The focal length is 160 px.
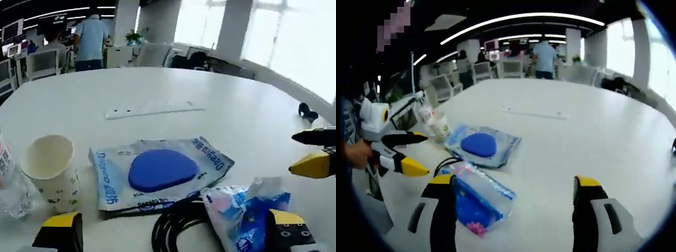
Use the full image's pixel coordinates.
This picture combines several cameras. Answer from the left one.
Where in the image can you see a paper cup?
(51, 172)

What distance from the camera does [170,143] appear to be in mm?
298

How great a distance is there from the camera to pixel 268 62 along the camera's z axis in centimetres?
207.2

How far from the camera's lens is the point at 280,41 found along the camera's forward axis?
1788 mm

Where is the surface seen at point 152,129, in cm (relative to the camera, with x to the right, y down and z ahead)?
(-3.4, 0.7, 35.3)

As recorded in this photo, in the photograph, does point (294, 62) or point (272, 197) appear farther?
point (294, 62)

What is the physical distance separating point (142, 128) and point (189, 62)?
2.399 m

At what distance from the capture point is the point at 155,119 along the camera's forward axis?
394 mm

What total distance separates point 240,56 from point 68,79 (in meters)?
2.694

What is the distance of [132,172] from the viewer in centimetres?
22.1

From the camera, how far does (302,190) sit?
0.793ft

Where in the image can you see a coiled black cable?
[183, 242]

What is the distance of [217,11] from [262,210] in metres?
3.733

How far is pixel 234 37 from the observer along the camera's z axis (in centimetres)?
247.4

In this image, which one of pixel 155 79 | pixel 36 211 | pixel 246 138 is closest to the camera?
pixel 36 211

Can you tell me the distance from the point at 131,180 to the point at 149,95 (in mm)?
364

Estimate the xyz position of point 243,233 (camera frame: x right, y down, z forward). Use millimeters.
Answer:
(86, 118, 138)

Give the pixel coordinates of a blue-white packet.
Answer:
(244, 214)

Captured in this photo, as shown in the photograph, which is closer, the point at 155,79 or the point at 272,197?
the point at 272,197

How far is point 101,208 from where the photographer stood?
0.158m

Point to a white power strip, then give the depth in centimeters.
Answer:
(152, 109), 44.0 centimeters
